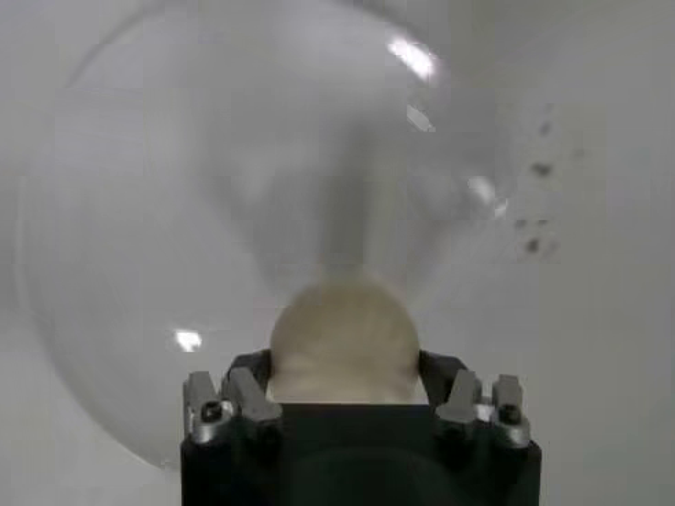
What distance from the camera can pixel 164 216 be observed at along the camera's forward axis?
0.967 ft

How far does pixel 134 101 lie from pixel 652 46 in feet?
1.234

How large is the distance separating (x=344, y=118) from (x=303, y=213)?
0.069 metres

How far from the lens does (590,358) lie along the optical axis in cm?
35.4

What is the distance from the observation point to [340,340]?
0.230 meters

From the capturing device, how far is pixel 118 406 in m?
0.293

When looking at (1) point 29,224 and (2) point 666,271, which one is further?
(2) point 666,271

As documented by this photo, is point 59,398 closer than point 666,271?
Yes

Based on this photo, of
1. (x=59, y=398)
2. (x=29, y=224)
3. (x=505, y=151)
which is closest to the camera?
(x=29, y=224)

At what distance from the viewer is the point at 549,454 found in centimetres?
35.4

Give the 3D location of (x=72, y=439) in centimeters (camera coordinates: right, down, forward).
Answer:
(-17.6, 12.4, 29.4)

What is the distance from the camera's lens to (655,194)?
35.6cm

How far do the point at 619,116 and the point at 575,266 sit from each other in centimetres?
11.7

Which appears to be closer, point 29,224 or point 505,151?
point 29,224

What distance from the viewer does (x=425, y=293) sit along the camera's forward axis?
0.323 metres

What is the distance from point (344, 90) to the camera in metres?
0.304

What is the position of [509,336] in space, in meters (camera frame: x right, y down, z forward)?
(0.127, 0.061, 0.339)

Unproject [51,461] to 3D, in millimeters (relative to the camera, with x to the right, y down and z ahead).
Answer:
(-189, 138, 292)

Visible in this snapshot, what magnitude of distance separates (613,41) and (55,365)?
1.482ft

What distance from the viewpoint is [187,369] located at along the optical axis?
30.2 cm

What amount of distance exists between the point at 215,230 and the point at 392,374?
15.2cm

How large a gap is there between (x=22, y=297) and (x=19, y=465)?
11.3 cm

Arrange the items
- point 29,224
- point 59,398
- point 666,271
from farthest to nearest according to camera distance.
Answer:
point 666,271, point 59,398, point 29,224
